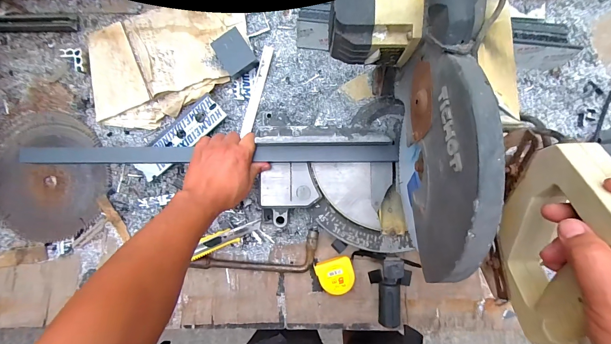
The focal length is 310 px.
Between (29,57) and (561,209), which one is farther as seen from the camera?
(29,57)

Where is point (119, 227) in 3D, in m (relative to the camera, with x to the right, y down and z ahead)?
(-0.383, 0.114, 0.630)

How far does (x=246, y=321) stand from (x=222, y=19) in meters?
0.611

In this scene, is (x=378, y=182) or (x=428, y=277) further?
(x=378, y=182)

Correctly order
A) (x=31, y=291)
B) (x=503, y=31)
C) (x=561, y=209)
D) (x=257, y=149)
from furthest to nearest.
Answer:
(x=31, y=291) → (x=257, y=149) → (x=503, y=31) → (x=561, y=209)

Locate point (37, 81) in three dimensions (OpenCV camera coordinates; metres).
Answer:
(-0.580, -0.196, 0.662)

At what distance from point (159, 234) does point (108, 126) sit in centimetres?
42.9

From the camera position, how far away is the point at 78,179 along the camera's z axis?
25.05 inches

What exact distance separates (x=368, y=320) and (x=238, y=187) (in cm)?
37.7

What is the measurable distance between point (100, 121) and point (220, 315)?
0.479 m

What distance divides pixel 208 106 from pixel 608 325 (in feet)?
1.995

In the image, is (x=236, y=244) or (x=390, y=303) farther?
(x=236, y=244)

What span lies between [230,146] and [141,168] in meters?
0.250

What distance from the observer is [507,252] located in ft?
1.131

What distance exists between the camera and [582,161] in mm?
254

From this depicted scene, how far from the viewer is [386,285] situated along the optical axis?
0.560 meters

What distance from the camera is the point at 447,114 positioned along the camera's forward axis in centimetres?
29.5

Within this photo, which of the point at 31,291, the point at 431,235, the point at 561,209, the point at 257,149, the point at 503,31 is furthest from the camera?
the point at 31,291

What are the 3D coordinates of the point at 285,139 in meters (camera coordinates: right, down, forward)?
(-0.032, -0.052, 0.484)

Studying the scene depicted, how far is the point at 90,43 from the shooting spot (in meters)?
0.643

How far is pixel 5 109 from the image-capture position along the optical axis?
2.130 feet

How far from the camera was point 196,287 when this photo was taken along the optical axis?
0.616 metres

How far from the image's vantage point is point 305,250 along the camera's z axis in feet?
1.985
